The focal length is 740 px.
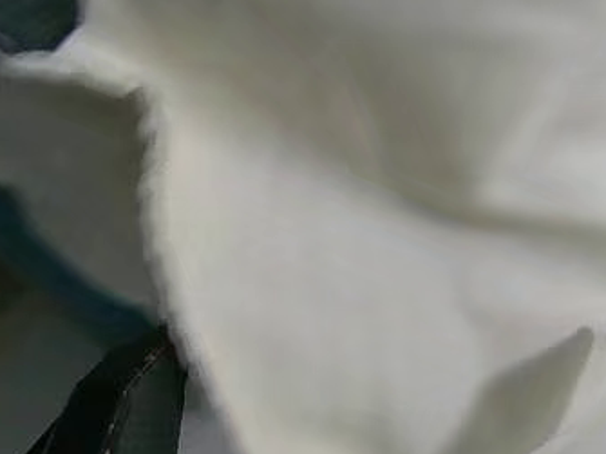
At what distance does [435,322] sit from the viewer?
0.111 meters

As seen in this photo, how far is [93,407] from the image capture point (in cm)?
8.4

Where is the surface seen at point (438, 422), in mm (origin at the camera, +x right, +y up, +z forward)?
(21, -30, 110)

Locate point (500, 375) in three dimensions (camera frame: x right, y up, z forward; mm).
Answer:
(30, -23, 112)

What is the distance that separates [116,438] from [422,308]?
5.1 centimetres

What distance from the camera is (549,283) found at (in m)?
0.116

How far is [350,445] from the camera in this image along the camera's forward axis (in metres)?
0.107

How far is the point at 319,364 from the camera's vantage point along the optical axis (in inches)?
4.26

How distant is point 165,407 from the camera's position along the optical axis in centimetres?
9.7

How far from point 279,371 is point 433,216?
0.033m

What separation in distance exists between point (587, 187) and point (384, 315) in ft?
0.125

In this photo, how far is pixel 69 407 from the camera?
0.282ft

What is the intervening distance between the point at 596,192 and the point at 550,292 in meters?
0.017

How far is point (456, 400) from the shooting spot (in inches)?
4.38

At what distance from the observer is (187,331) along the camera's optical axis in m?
0.091

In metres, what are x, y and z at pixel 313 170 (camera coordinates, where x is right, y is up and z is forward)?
(0.002, 0.008, 0.106)
